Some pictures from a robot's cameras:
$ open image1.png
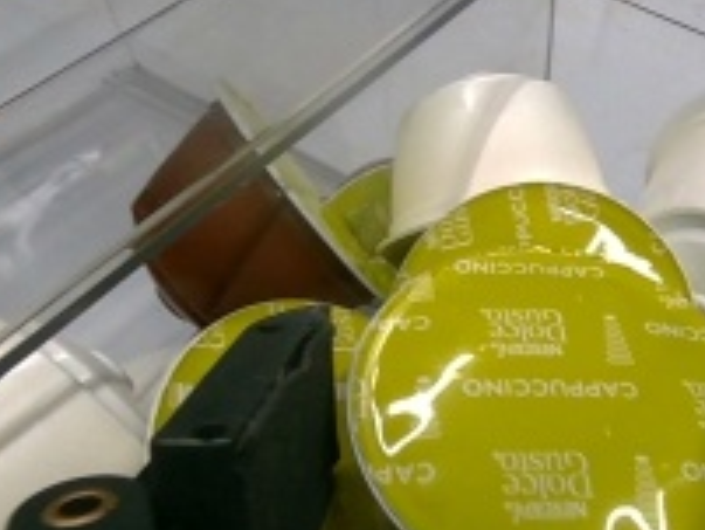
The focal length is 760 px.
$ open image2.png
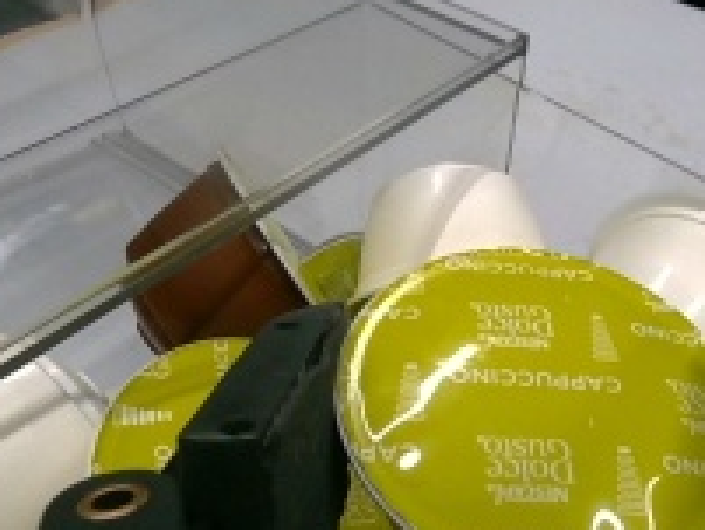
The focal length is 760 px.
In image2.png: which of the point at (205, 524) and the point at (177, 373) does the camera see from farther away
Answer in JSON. {"value": "point at (177, 373)"}
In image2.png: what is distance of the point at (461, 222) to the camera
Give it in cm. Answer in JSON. {"value_cm": 16.7}
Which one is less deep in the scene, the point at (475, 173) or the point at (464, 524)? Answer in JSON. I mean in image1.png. {"value": "point at (464, 524)"}
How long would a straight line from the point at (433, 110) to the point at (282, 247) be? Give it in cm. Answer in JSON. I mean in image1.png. {"value_cm": 4.5}
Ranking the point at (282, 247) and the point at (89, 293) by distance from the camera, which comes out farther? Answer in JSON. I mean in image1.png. {"value": "point at (282, 247)"}
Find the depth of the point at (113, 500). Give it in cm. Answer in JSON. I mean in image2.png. {"value_cm": 6.9}
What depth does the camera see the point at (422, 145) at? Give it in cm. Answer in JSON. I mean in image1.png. {"value_cm": 15.4}
